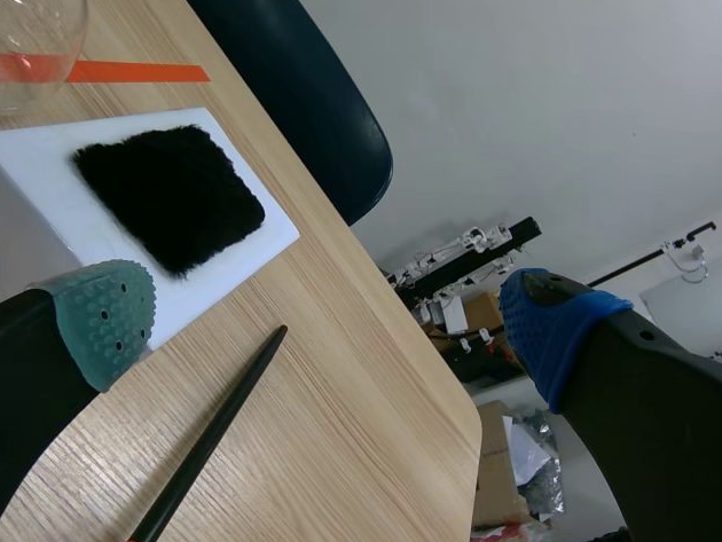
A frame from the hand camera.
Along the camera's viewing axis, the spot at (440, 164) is 1.63 m out.
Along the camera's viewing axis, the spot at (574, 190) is 1.74 m out.
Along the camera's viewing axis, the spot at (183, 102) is 0.42 m out.
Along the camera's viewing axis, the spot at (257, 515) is 0.28 m out.
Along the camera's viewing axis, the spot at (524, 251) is 2.06 m out.
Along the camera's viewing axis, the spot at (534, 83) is 1.38 m out.
